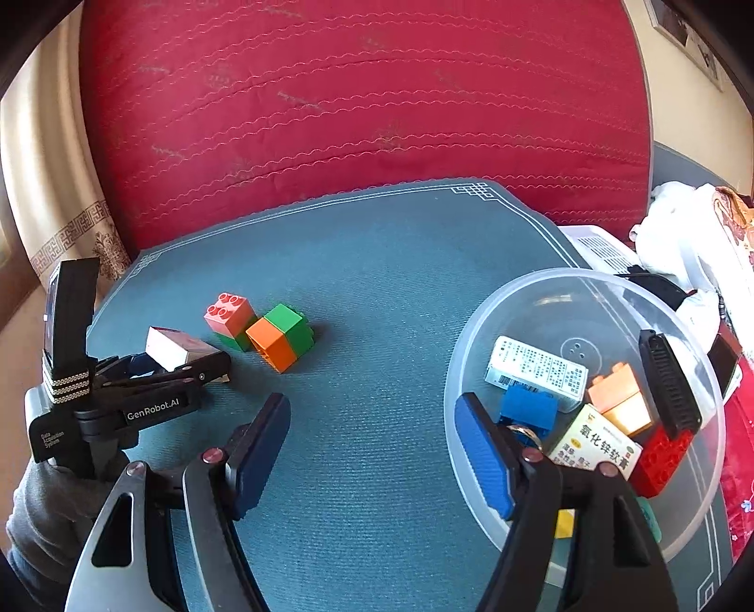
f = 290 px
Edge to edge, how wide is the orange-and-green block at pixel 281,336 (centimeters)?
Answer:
~4.3 centimeters.
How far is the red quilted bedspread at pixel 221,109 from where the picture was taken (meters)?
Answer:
~0.413 meters.
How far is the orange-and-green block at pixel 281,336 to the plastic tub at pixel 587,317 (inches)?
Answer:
~9.7 inches.
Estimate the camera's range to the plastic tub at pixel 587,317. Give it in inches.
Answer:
~7.6 inches.
